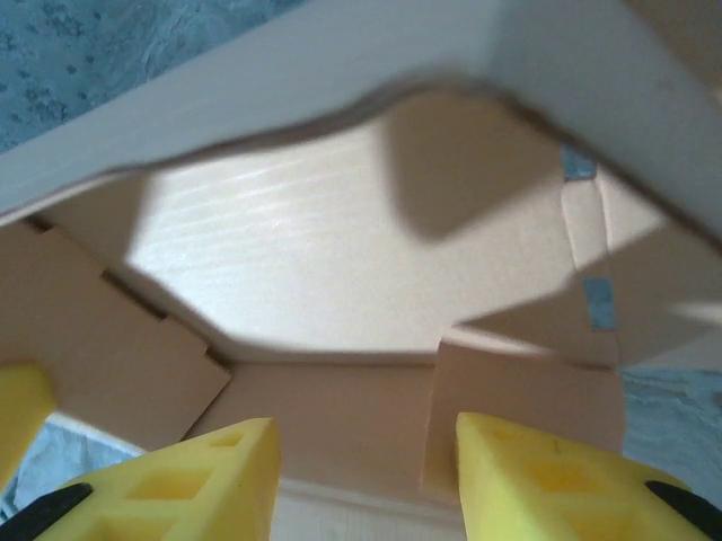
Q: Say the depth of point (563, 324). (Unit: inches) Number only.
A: 3.8
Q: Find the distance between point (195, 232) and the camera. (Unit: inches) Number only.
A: 4.1
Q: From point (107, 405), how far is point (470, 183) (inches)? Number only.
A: 5.2
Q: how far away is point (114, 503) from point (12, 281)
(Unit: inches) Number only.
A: 3.4
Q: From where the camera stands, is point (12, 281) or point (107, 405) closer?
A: point (12, 281)
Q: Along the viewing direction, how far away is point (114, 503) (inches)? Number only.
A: 2.4
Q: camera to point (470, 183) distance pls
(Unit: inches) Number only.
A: 2.9
